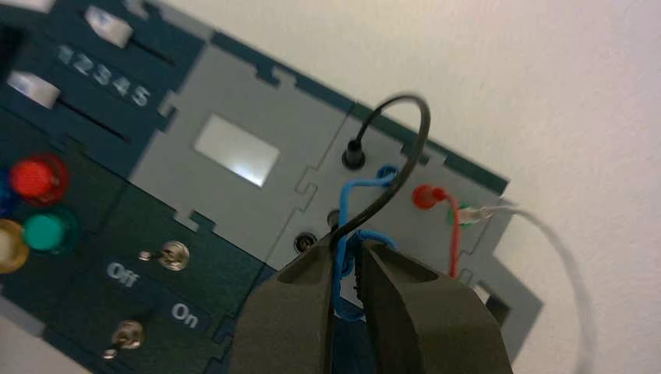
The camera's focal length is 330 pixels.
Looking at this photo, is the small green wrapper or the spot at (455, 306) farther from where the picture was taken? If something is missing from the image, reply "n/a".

n/a

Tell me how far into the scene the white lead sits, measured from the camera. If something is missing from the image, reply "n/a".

The depth is 19.5 centimetres.

